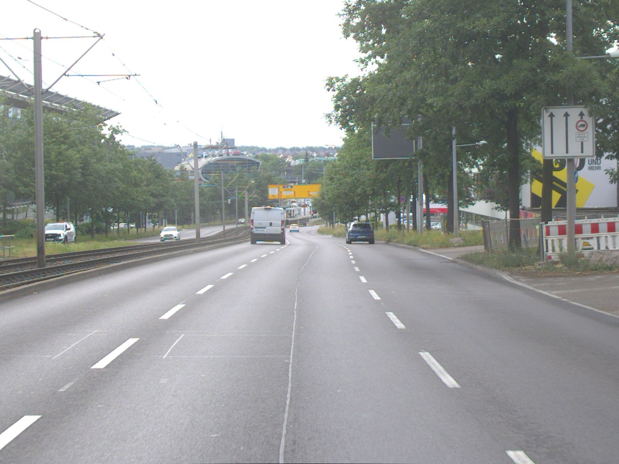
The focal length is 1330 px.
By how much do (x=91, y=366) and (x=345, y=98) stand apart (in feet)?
176

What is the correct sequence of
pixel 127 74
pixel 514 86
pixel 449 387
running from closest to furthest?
pixel 449 387 → pixel 514 86 → pixel 127 74

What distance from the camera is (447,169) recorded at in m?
76.7

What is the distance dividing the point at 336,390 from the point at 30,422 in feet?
9.34

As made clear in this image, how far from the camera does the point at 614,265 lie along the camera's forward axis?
30.1 meters

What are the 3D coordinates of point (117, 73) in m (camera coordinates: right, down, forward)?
(-6.04, -4.94, 41.48)

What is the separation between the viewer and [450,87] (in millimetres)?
33283

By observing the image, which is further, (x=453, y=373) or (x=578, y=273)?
(x=578, y=273)

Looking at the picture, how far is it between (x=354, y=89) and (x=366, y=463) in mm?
57064

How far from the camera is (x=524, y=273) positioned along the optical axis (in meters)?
31.3

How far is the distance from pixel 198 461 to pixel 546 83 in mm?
30985

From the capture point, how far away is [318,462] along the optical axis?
26.5 feet

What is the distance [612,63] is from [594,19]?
4.39 feet

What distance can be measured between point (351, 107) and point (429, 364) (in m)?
52.7

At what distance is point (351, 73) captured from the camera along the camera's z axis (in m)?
63.4

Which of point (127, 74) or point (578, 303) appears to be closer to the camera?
point (578, 303)

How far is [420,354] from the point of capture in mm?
14247

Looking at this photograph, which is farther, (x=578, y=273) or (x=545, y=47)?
(x=545, y=47)

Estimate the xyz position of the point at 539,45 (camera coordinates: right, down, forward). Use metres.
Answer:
(6.29, -5.09, 36.38)

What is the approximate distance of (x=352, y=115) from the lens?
65.3m

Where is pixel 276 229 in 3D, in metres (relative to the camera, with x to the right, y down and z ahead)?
(-1.95, -0.14, 78.78)

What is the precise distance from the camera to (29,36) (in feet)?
136

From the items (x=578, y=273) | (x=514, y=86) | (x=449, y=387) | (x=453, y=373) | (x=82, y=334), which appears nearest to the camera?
(x=449, y=387)
